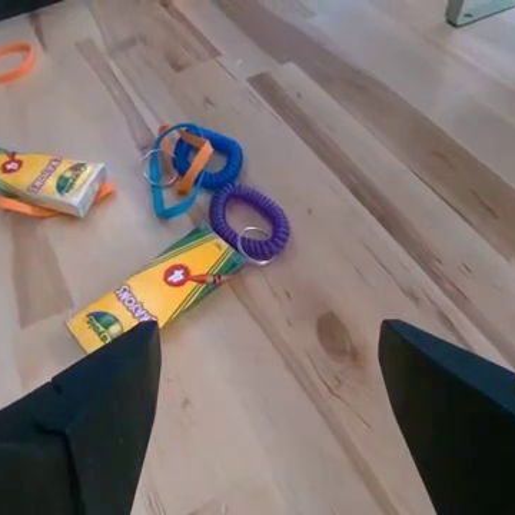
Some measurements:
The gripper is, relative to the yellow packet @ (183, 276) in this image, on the right.
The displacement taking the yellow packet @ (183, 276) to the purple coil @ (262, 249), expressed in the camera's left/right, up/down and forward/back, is 4.4 cm right, 1.5 cm up and 1.5 cm forward.
